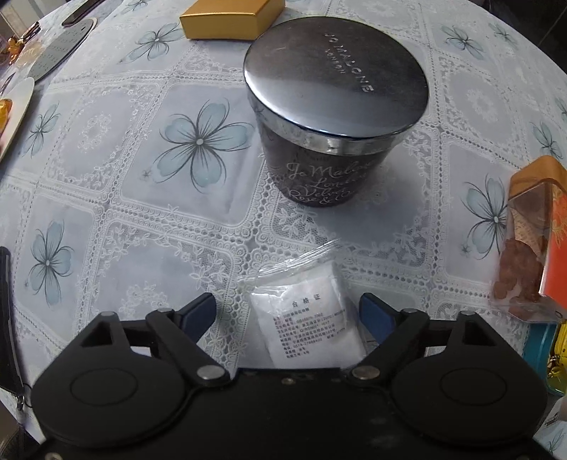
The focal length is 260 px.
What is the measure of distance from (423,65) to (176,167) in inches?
10.12

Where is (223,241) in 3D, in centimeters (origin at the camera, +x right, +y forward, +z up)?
(-4.4, 17.0, -0.5)

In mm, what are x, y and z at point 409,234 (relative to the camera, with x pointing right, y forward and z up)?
(83, 172, 0)

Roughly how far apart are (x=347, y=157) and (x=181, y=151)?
137mm

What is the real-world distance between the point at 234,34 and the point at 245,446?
29.0cm

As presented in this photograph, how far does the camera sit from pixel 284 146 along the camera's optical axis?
0.349 feet

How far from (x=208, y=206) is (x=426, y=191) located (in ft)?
0.519

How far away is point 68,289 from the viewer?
16.0cm

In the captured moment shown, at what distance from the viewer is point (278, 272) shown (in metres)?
0.162

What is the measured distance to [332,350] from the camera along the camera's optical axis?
135mm

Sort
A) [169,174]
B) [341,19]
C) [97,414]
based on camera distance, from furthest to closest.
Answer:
[169,174] → [341,19] → [97,414]

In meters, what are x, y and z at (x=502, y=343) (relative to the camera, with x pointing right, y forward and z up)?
(0.070, 0.061, -0.036)

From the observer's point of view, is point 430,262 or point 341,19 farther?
point 430,262

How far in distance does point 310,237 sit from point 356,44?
11.7 centimetres

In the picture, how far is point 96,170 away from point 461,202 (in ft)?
1.003

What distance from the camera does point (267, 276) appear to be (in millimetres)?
161

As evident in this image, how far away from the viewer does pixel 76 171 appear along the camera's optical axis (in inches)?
7.18

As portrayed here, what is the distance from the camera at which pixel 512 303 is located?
0.458 ft

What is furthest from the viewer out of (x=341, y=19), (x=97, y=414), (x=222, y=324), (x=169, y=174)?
(x=169, y=174)

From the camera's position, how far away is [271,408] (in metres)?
0.049

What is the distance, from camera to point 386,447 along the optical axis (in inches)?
1.41

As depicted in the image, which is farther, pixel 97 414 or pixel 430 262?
pixel 430 262

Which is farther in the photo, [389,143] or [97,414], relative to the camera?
[389,143]
